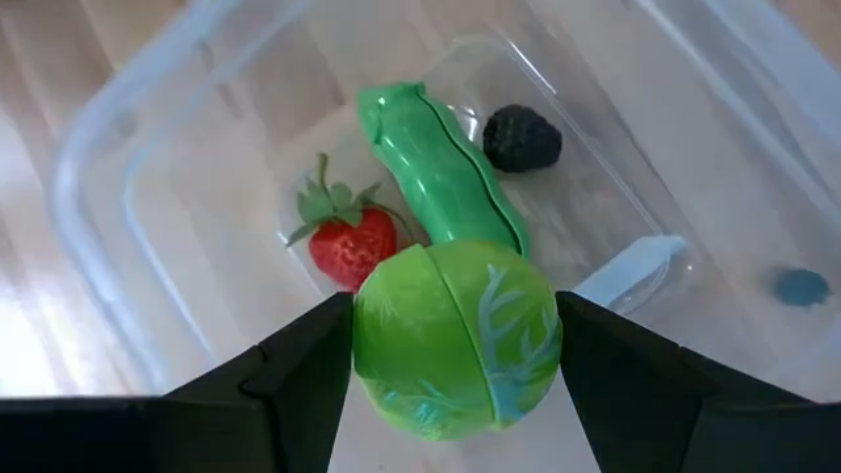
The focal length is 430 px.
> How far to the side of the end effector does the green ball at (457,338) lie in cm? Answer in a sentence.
The sideways correction needed to align the end effector with the green ball at (457,338) is 0.3 cm to the left.
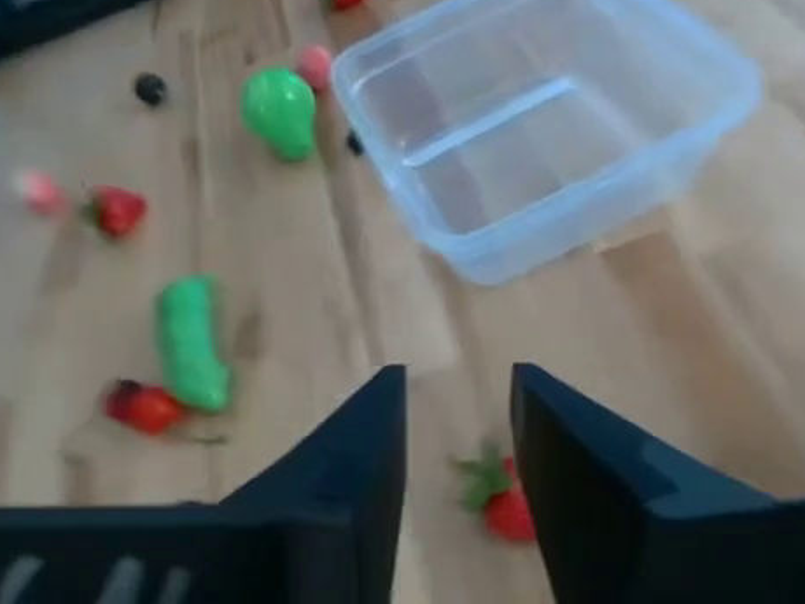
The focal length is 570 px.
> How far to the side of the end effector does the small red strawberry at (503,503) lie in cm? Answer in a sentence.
The sideways correction needed to align the end effector with the small red strawberry at (503,503) is 2.7 cm to the right.
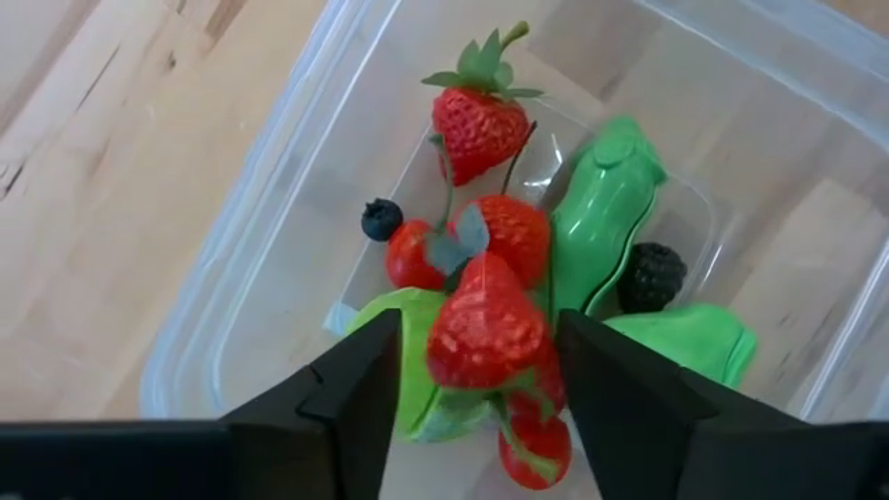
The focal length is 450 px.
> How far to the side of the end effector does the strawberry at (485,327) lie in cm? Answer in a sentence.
The sideways correction needed to align the end effector with the strawberry at (485,327) is 0.2 cm to the left.
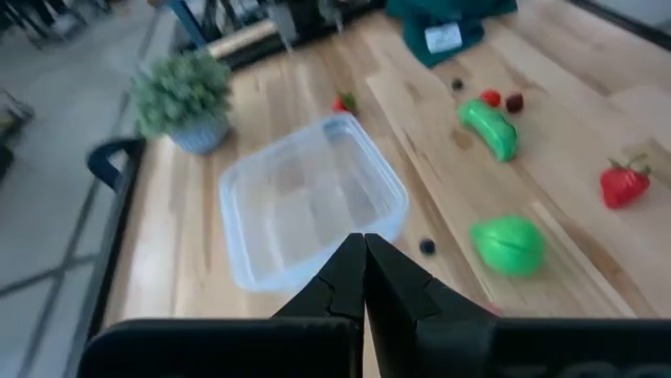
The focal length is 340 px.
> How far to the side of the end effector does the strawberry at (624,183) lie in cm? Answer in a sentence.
The sideways correction needed to align the end effector with the strawberry at (624,183) is 22.8 cm to the right.
